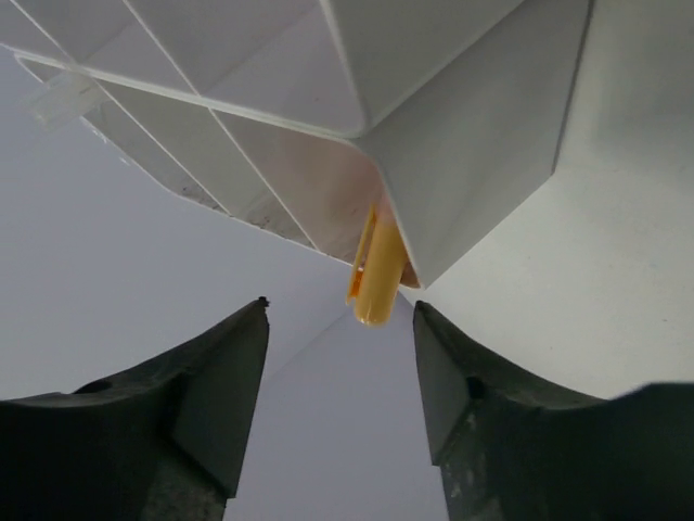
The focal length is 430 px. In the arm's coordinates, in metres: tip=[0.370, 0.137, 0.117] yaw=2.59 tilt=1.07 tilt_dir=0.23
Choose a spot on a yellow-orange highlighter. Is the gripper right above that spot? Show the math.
Yellow-orange highlighter: pixel (376, 272)
Going straight down, the gripper lands at: (442, 232)
Offset right in the picture ≈ -0.003 m
Offset up in the picture ≈ -0.005 m
Picture right, in the arm's axes = (cos(yaw), sin(yaw)) = (cos(2.59), sin(2.59)) = (-0.852, 0.524)
Picture up, in the arm's axes = (-sin(yaw), cos(yaw)) = (-0.524, -0.852)
Move = offset right × picture right + offset up × picture up = -0.003 × (-0.852, 0.524) + (-0.005) × (-0.524, -0.852) = (0.005, 0.003) m
New position = tip + move = (0.370, 0.137) + (0.005, 0.003) = (0.375, 0.140) m
Distance to move = √(0.005² + 0.003²) = 0.006 m
Lined up (within 0.02 m)? 0.006 < 0.02, so yes
